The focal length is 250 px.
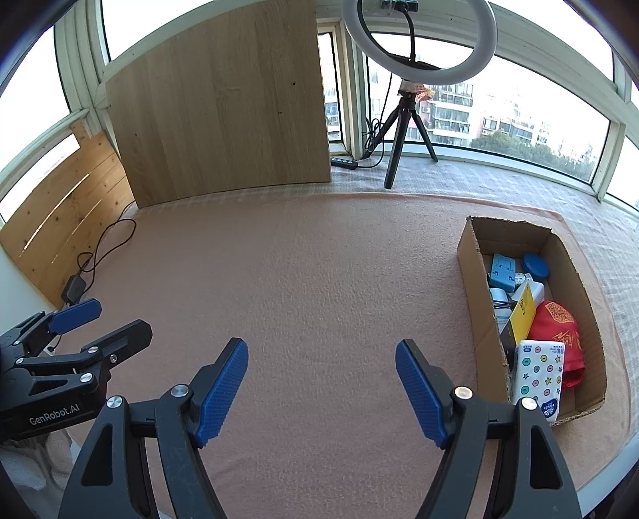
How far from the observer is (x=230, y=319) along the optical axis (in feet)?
0.962

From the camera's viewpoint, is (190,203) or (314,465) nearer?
(314,465)

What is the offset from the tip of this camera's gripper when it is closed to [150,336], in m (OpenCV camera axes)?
(-0.114, 0.003, 0.003)

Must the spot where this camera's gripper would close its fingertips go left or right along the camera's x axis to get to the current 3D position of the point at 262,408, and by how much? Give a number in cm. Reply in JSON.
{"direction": "left", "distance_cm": 6.1}

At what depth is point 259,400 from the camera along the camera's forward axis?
0.746ft

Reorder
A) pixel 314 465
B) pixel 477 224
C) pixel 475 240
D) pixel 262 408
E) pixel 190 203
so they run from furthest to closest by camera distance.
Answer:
1. pixel 190 203
2. pixel 477 224
3. pixel 475 240
4. pixel 262 408
5. pixel 314 465

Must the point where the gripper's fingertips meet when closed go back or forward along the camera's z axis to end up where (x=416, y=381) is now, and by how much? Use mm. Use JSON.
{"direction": "back", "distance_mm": 46}

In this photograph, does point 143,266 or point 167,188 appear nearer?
point 143,266

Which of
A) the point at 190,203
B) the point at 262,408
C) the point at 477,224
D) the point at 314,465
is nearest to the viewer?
the point at 314,465

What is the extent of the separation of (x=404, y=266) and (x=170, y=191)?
22.12 inches

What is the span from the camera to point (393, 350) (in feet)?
0.806

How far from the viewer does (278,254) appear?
35.3 cm

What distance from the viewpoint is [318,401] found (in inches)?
8.75

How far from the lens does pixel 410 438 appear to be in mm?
185

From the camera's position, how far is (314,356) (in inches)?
9.96

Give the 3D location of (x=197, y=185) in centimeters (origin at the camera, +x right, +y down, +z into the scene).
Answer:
(-28.8, -21.4, 49.3)

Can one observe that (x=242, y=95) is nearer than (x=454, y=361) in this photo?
No

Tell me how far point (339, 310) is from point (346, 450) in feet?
0.518

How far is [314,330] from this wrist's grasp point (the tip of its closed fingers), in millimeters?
146

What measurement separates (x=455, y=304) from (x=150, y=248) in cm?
54.3

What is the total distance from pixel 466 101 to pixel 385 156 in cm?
27.4

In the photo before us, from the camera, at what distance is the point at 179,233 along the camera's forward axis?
16.82 inches

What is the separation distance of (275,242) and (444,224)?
272mm

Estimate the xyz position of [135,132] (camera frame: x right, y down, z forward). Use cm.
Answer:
(-45.5, -35.6, 39.6)

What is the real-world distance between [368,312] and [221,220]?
0.318 meters

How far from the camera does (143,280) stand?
0.360 meters

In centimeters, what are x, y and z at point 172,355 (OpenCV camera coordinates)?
(-19.3, 10.1, 26.6)
